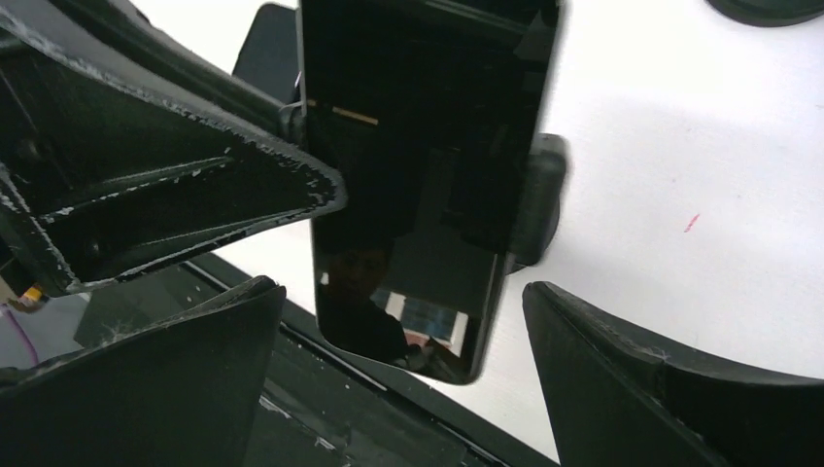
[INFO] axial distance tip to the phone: 2.2 cm
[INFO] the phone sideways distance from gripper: right 0.7 cm
